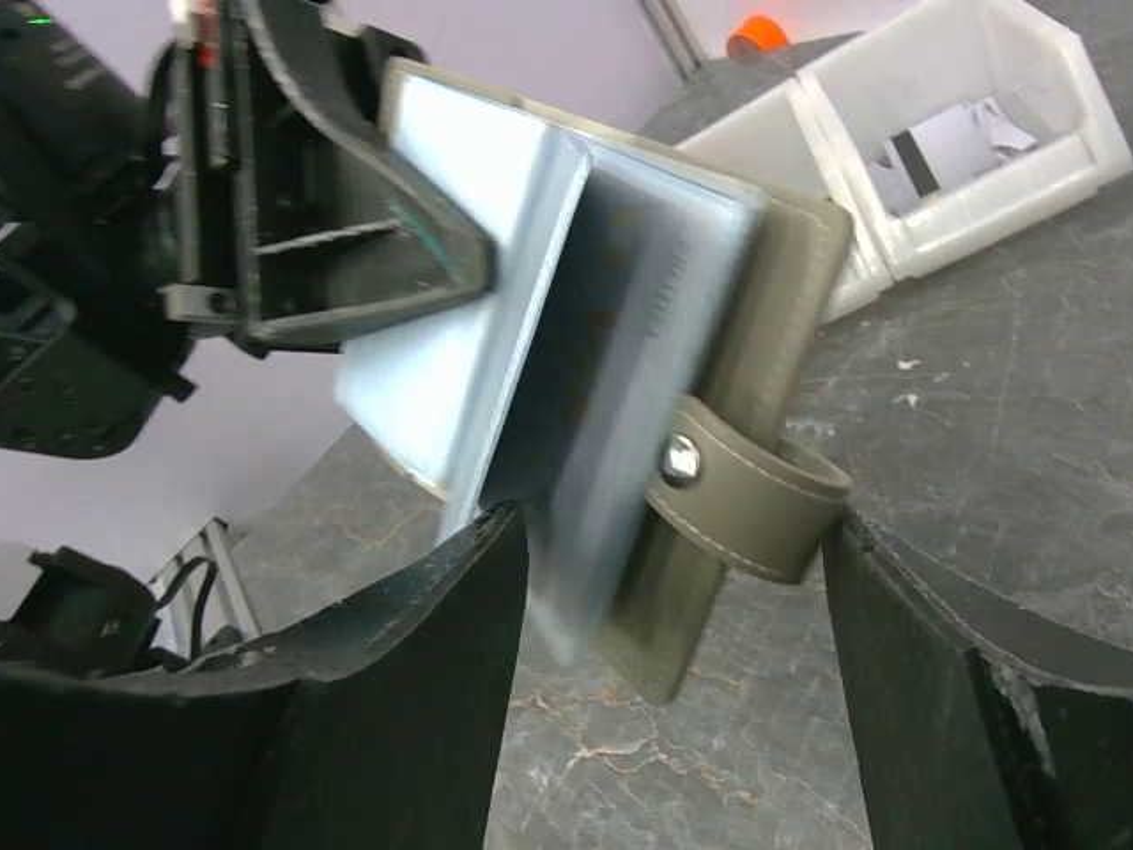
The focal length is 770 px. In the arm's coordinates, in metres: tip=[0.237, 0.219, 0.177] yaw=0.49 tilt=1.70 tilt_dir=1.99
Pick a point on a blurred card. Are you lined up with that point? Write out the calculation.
Blurred card: pixel (618, 372)
Where the gripper would land if it went straight down: (674, 513)
Gap right in the picture: about 0.003 m
Gap up in the picture: about 0.013 m
Picture right, in the arm's axes = (cos(yaw), sin(yaw)) = (cos(0.49), sin(0.49)) = (0.882, 0.471)
Picture up, in the arm's axes = (-sin(yaw), cos(yaw)) = (-0.471, 0.882)
Move = gap right * picture right + gap up * picture up = 0.003 * (0.882, 0.471) + 0.013 * (-0.471, 0.882) = (-0.003, 0.013) m
Target = tip + move = (0.237, 0.219) + (-0.003, 0.013) = (0.234, 0.232) m
Length of the move = sqrt((-0.003)^2 + 0.013^2) = 0.013 m
Lined up (within 0.02 m)? 0.013 < 0.02, so yes
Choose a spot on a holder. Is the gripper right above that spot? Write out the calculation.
Holder: pixel (769, 339)
Where the gripper would land if it went straight down: (674, 513)
Gap right in the picture: about 0.032 m
Gap up in the picture: about 0.005 m
Picture right, in the arm's axes = (cos(yaw), sin(yaw)) = (cos(0.49), sin(0.49)) = (0.882, 0.471)
Picture up, in the arm's axes = (-sin(yaw), cos(yaw)) = (-0.471, 0.882)
Move = gap right * picture right + gap up * picture up = 0.032 * (0.882, 0.471) + 0.005 * (-0.471, 0.882) = (0.026, 0.019) m
Target = tip + move = (0.237, 0.219) + (0.026, 0.019) = (0.263, 0.238) m
Length of the move = sqrt(0.026^2 + 0.019^2) = 0.032 m
Lined up (within 0.02 m)? 0.032 >= 0.02, so no
